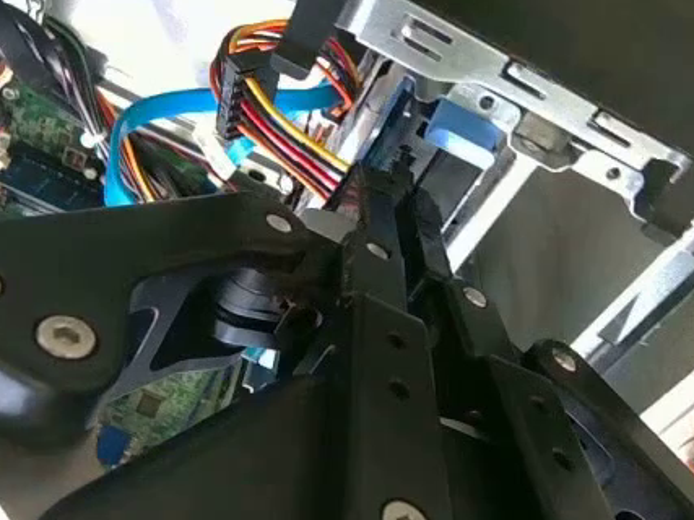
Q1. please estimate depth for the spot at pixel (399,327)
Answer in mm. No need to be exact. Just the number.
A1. 99

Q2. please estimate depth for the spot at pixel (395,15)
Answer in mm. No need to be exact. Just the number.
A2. 128

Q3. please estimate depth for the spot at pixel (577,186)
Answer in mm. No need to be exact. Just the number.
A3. 256

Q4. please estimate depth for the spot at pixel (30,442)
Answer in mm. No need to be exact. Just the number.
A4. 70

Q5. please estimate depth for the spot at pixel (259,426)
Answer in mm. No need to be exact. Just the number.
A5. 79

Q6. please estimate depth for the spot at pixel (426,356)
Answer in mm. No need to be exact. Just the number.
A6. 96

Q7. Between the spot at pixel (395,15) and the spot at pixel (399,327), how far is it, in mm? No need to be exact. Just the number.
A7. 66

